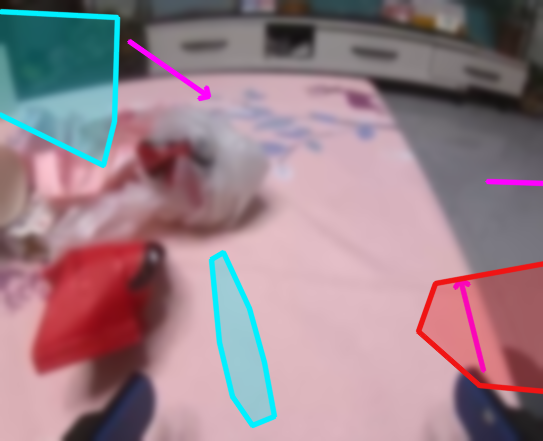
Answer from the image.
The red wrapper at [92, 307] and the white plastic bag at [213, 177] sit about 0.097 metres from each other.
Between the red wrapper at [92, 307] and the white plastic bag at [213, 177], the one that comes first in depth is the red wrapper.
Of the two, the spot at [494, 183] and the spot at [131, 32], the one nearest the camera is the spot at [494, 183].
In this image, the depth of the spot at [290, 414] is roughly 0.127 metres.
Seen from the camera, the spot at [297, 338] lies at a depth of 0.156 metres.
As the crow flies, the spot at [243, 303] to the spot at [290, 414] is 0.061 metres.
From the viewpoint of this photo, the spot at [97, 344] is 0.123 metres away.
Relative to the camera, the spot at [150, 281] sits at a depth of 0.143 metres.
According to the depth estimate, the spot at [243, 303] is 0.172 metres from the camera.
